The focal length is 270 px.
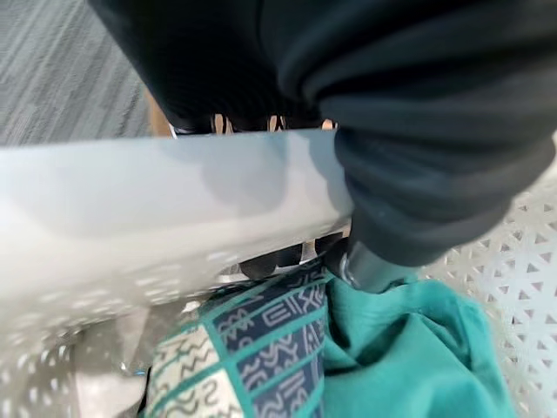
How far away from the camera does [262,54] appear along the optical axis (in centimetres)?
6.2

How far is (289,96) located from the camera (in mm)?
69

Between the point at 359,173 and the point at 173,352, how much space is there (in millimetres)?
87

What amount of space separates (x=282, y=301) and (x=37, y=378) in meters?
0.08

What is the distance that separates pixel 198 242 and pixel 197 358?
0.05m

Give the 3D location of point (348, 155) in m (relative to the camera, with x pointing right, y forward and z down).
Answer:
(0.017, 0.070, -0.018)

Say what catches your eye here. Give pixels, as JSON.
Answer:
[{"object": "patterned cloth", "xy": [253, 349]}]

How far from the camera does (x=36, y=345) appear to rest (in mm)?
82

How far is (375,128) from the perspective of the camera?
6.0 cm

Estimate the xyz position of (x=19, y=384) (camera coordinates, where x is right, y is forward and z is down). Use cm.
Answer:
(-7.9, 8.0, 4.8)

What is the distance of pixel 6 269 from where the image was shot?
0.05 meters

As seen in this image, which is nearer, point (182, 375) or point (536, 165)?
point (536, 165)

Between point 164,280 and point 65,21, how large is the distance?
0.75 metres

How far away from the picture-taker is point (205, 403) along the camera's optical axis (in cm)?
8.8

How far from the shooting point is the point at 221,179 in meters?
0.07

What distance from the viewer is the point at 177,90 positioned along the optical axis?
7.3cm

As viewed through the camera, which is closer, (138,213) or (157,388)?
(138,213)
